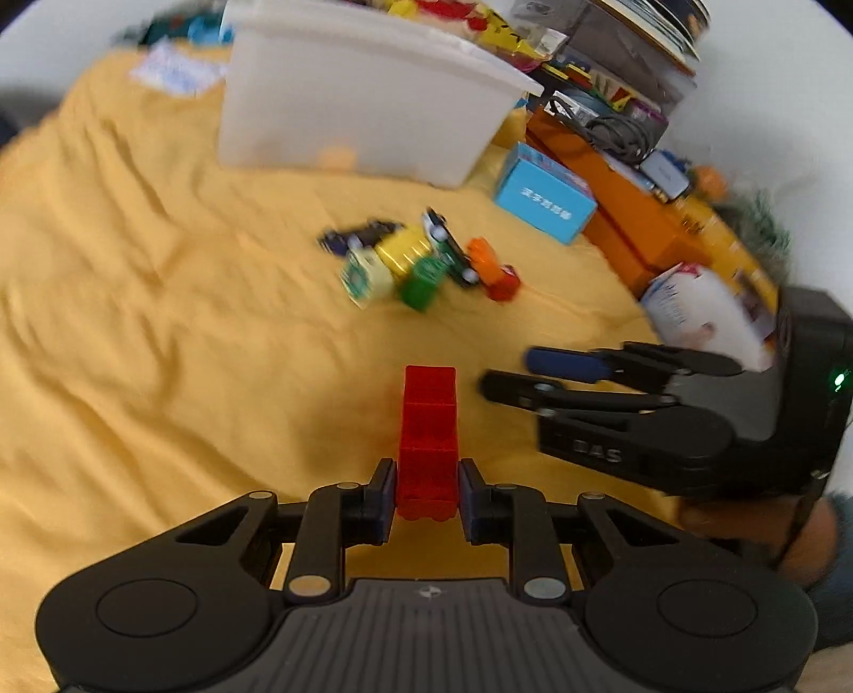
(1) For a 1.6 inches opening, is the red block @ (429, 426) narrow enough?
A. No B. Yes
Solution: B. Yes
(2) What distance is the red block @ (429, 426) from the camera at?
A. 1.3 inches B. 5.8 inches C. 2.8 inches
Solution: B. 5.8 inches
